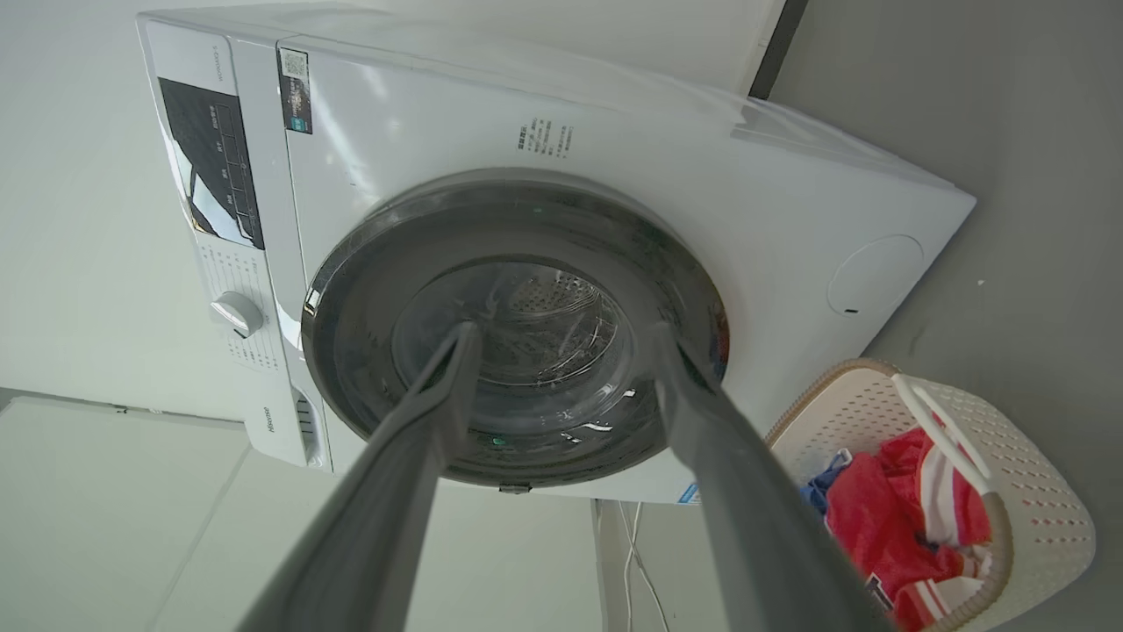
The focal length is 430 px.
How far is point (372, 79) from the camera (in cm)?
35.3
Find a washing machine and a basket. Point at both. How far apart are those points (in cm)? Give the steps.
Washing machine: pixel (439, 174), depth ≈ 40.3 cm
Basket: pixel (867, 402), depth ≈ 48.9 cm
Difference in the image plane ≈ 52.1 cm
Depth difference = 48.9 - 40.3 = 8.6 cm
Total distance = sqrt(difference in the image plane^2 + depth difference^2) = sqrt(52.1^2 + 8.6^2) = 52.8 cm
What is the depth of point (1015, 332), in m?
0.422
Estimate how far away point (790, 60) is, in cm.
86.3
